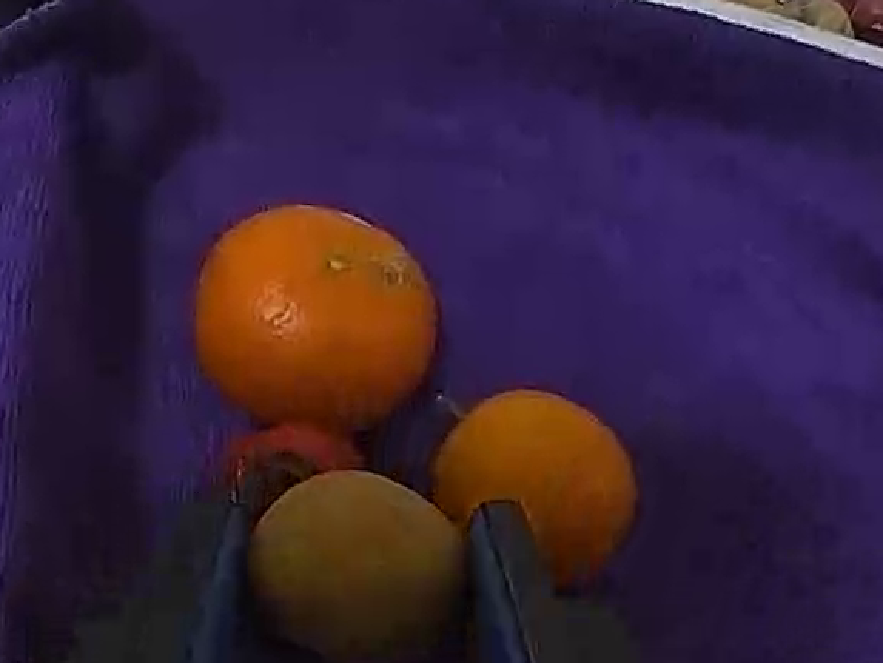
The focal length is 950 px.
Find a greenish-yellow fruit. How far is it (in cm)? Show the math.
Pixel: (355, 568)
Endpoints: (259, 518), (451, 619)
Size in the image = sqrt((451 - 259)^2 + (619 - 518)^2) = 217 px
Real size ≈ 2.7 cm
Distance = focal length * real size / size in the image = 950 * 2.7 / 217 = 11.8 cm
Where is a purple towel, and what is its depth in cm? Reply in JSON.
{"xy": [678, 205], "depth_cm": 24.6}
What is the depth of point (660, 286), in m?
0.22
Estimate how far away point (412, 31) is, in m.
0.24
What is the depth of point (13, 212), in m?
0.14
